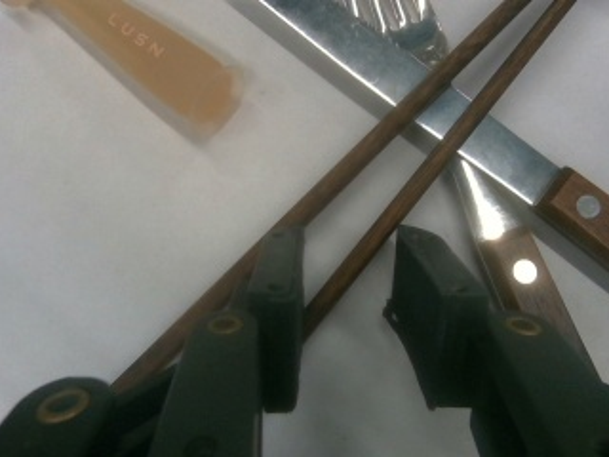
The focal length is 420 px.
Input: Give me the range from the camera to the wood-handled knife at column 482, row 143. Tell me briefly.
Output: About 11.0cm from the camera.
Input: At what distance from the camera does the spot at column 594, row 332 appear? Tell me briefly.
Output: 10.8cm from the camera.
Input: Tell me the distance between the camera and the spot at column 335, row 391. Tell me briefly.
Output: Roughly 11.1cm.
